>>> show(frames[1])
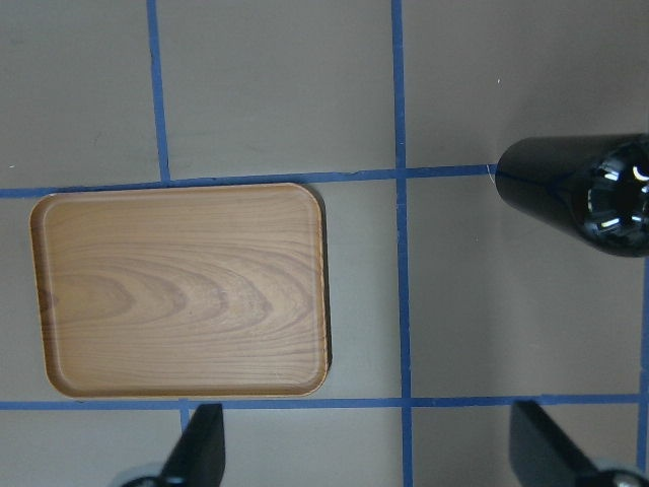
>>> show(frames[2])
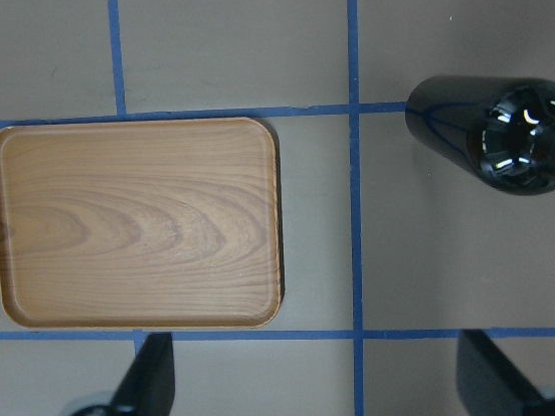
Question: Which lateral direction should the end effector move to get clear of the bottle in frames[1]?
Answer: left

